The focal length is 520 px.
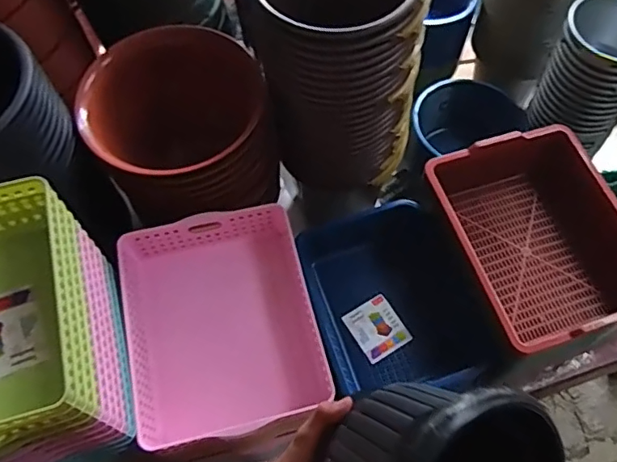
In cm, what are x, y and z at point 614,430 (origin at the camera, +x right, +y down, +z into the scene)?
(88.5, 57.6, 138.9)

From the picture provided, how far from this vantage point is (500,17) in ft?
4.02

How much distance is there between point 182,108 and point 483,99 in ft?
2.19

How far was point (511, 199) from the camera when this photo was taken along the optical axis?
0.99 meters

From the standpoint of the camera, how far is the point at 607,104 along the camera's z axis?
1.03 m

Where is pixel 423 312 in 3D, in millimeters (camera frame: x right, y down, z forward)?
(214, 152, 929)

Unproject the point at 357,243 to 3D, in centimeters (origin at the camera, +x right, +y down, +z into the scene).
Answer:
(9.8, 2.5, 98.3)

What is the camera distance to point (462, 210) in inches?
38.37

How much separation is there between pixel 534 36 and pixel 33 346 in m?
1.16

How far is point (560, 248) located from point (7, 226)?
877 millimetres

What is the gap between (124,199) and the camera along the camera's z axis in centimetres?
97.0

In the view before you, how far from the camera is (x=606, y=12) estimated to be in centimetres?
99.7

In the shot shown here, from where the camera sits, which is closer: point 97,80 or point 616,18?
point 97,80

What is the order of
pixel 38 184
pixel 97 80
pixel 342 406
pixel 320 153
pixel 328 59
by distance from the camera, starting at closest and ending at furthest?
pixel 342 406
pixel 38 184
pixel 328 59
pixel 97 80
pixel 320 153

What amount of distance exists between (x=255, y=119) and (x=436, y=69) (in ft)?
2.27

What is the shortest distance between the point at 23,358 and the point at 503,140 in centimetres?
80.8

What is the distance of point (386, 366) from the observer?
2.943ft

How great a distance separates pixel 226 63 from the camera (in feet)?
2.99

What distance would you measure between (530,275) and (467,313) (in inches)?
5.92

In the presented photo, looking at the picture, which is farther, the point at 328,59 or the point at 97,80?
the point at 97,80

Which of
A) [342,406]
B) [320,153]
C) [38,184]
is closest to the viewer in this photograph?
[342,406]

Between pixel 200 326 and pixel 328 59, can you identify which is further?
pixel 200 326

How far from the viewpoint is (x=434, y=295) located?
0.93m
